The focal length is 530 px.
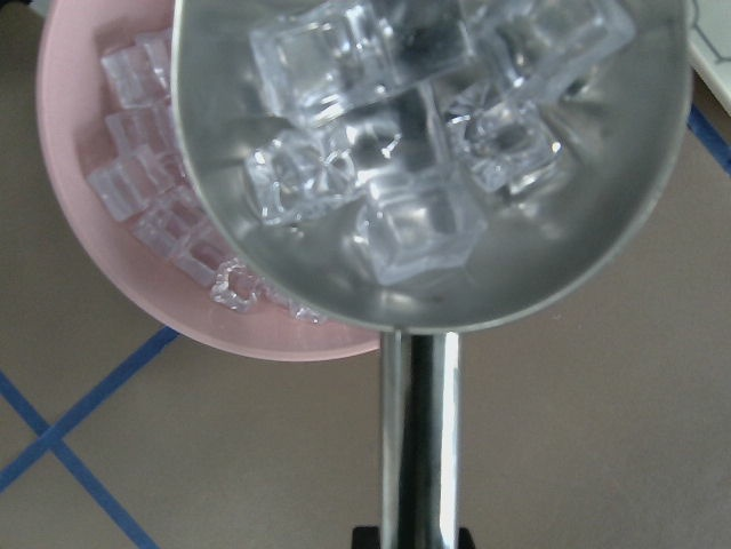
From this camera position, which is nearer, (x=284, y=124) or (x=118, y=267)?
(x=284, y=124)

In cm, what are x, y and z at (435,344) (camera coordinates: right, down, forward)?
(1.4, 1.5, 11.0)

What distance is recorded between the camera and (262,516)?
1.028 feet

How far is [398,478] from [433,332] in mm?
32

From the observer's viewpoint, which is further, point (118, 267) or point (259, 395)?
point (259, 395)

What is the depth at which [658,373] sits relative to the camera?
0.298 meters

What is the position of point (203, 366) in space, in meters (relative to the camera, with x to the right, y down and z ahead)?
(-0.095, 0.055, 0.307)

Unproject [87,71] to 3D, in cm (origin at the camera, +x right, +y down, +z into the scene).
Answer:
(-11.5, -8.3, 21.7)

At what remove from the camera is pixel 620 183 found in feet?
0.372

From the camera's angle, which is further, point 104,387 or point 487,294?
point 104,387

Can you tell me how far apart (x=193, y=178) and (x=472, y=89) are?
0.066 m

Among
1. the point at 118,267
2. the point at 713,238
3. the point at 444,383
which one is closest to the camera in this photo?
the point at 444,383

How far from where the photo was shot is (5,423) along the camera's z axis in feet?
1.030

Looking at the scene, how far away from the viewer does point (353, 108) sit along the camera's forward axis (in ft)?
0.414

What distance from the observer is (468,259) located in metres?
0.122

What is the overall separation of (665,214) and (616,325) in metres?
0.066

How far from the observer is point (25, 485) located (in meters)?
0.317

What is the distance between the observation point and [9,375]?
0.312 meters

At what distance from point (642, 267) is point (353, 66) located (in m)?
0.233

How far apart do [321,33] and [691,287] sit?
0.263m

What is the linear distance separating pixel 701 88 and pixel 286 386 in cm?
28.2

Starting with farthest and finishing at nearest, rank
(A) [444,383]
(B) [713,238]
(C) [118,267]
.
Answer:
(B) [713,238] > (C) [118,267] > (A) [444,383]

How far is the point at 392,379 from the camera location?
113 millimetres
